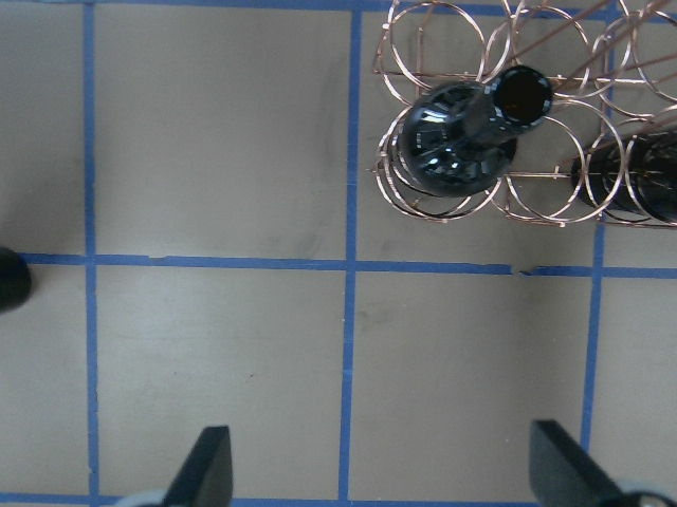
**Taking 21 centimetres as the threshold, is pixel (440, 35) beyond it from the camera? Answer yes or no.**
Yes.

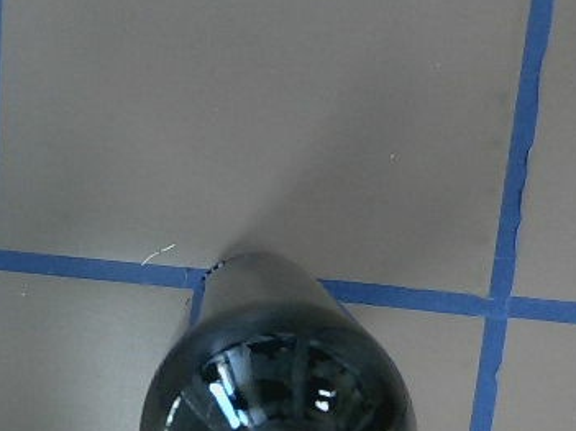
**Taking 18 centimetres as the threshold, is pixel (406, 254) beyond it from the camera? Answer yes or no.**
Yes.

